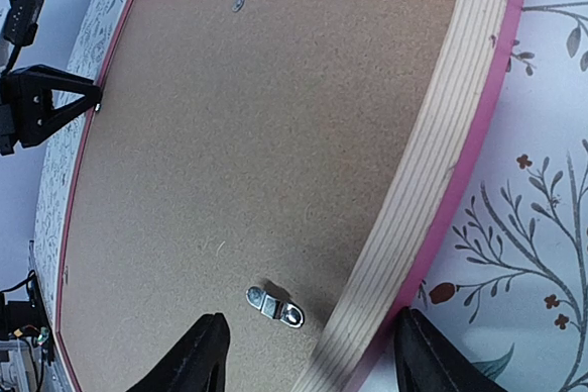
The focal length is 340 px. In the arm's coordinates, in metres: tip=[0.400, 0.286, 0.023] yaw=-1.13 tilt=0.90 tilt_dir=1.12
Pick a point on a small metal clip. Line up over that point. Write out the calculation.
Small metal clip: pixel (286, 312)
Going straight down, the gripper lands at: (318, 327)
Offset right in the picture ≈ -0.018 m
Offset up in the picture ≈ 0.001 m
Picture right, in the arm's axes = (cos(yaw), sin(yaw)) = (cos(-1.13), sin(-1.13)) = (0.427, -0.904)
Picture up, in the arm's axes = (-sin(yaw), cos(yaw)) = (0.904, 0.427)
Move = offset right * picture right + offset up * picture up = -0.018 * (0.427, -0.904) + 0.001 * (0.904, 0.427) = (-0.007, 0.017) m
Goal = tip + move = (0.400, 0.286) + (-0.007, 0.017) = (0.393, 0.303) m
Distance to move = sqrt((-0.007)^2 + 0.017^2) = 0.018 m
Already lined up (within 0.02 m)? 0.018 < 0.02, so yes
